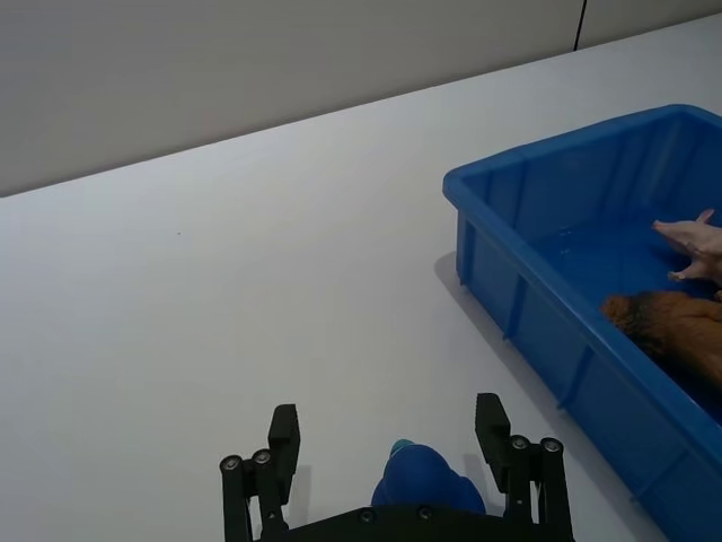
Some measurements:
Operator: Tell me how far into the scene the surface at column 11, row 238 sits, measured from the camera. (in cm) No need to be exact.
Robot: Looks like 33 cm.
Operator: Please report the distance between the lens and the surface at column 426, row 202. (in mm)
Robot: Looks like 339 mm.
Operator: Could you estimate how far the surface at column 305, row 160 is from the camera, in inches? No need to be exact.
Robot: 15 in or so.
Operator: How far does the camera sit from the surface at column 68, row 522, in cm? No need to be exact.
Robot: It's roughly 19 cm from the lens.
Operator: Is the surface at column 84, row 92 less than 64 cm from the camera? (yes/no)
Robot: Yes.
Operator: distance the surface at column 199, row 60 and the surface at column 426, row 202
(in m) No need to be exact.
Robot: 0.23 m
